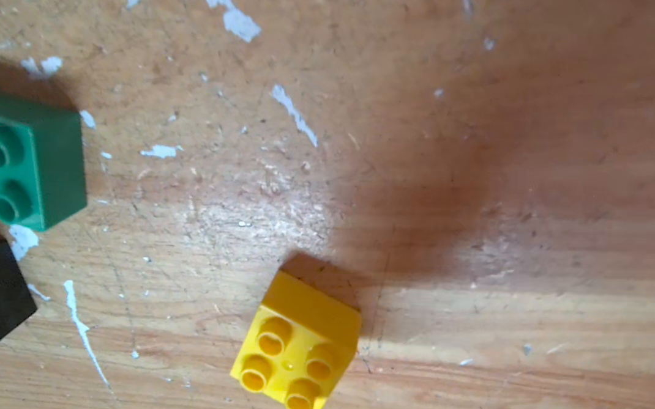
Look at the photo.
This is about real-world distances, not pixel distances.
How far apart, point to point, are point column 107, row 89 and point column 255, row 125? Straight line: 4.7 cm.
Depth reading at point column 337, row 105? The depth is 11.3 cm.
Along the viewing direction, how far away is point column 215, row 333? Close to 15.2 cm.
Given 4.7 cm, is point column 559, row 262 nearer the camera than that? nope
